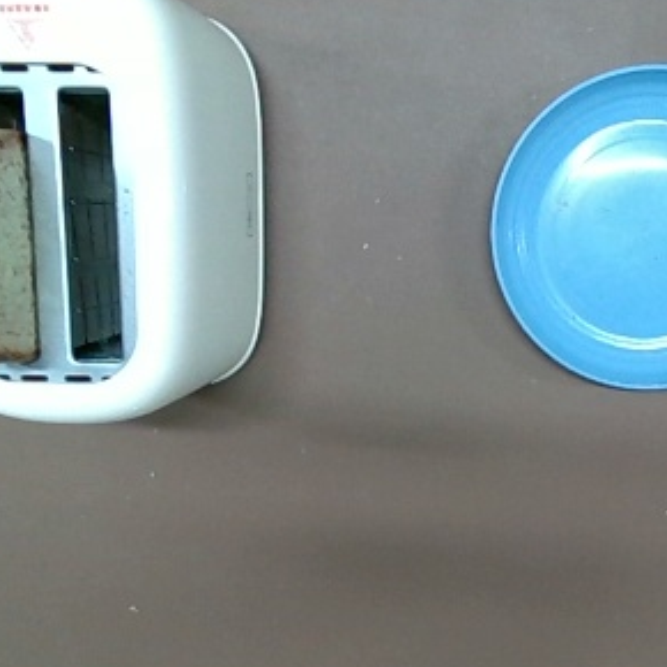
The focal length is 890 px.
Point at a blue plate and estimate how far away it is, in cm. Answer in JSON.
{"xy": [649, 231], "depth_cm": 56.2}
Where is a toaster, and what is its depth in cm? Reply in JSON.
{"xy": [129, 93], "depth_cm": 41.0}
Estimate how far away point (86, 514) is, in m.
0.615
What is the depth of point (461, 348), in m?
0.587
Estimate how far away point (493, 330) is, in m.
0.584
